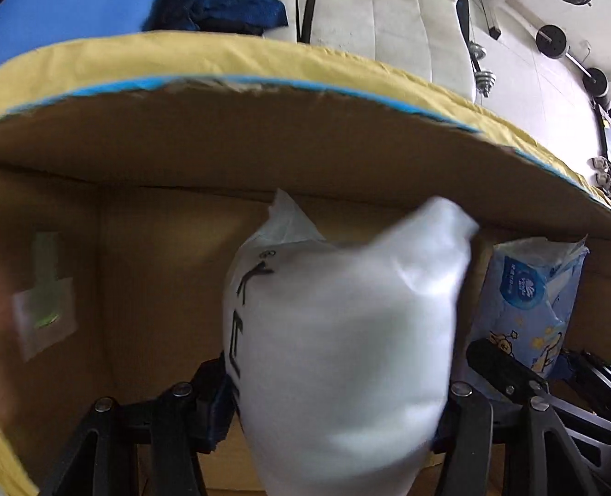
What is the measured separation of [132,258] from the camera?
5.50 inches

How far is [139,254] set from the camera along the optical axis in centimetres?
14.0

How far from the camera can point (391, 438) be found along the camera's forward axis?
55 millimetres

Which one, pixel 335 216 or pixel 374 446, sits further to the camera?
pixel 335 216

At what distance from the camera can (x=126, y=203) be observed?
136mm

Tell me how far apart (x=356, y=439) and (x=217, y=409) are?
4.3 centimetres

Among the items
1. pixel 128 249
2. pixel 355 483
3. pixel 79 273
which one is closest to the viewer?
pixel 355 483

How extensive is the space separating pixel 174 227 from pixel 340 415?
0.419 ft

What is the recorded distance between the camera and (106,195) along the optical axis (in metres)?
0.132

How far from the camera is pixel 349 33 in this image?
0.441 m

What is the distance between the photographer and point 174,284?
146mm

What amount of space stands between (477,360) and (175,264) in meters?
0.181

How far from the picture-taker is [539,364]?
116 millimetres

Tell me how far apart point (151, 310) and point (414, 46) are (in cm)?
63.8

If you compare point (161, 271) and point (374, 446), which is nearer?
point (374, 446)

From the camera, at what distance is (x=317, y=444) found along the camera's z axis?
0.056 meters

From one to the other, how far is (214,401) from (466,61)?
28.33 inches

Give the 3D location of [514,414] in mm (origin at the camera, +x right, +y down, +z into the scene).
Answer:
(65, 52, 59)

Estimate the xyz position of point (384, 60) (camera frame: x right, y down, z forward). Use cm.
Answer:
(14.9, -37.0, 45.0)

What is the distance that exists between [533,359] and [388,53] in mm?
565

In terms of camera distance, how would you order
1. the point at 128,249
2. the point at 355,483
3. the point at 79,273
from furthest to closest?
the point at 128,249 → the point at 79,273 → the point at 355,483

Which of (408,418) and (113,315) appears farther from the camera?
(113,315)

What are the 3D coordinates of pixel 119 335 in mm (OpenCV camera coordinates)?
(-117, 53, 143)
